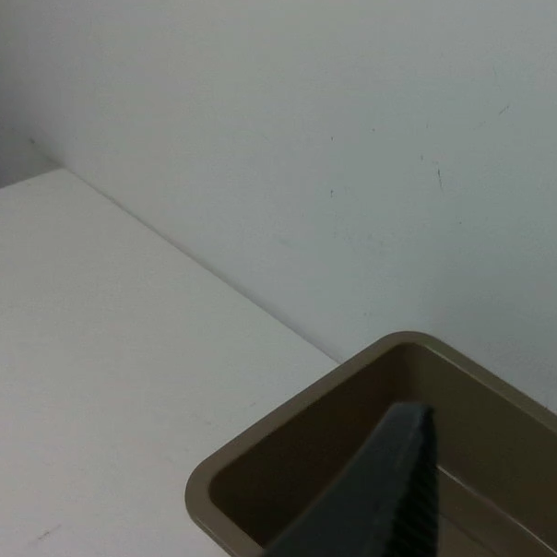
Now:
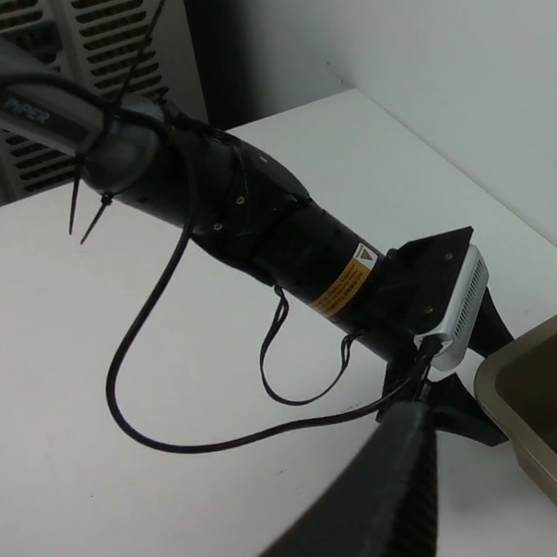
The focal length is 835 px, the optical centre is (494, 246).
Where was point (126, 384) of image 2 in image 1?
out of view
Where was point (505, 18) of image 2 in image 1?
[220, 97]
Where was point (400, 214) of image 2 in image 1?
[115, 305]
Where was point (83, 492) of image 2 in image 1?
out of view
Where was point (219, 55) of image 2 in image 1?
out of view
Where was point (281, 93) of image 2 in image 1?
out of view
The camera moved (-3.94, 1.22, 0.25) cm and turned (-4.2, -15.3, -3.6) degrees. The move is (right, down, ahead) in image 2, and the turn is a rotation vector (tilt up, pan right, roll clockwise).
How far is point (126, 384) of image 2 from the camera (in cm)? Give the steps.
In image 1: out of view, so can't triangulate
Depth ≈ 66.3 cm
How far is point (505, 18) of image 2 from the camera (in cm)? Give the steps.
In image 1: (220, 97)
Lens distortion: small
With the camera's turn undone = (220, 97) rotated by (4.2, 15.3, 3.6) degrees = (461, 32)
Parallax in x = 461 - 505 = -44 px
Pixels from centre = 461 - 494 = -33 px
Depth = (focal length × move right - pixels from centre × move ahead) / parallax = (835 × (-3.94) - (-33) × 0.25) / (-44) = (-3289.9 - (-8.25)) / (-44) = -3281.65 / (-44) = 74.6 cm
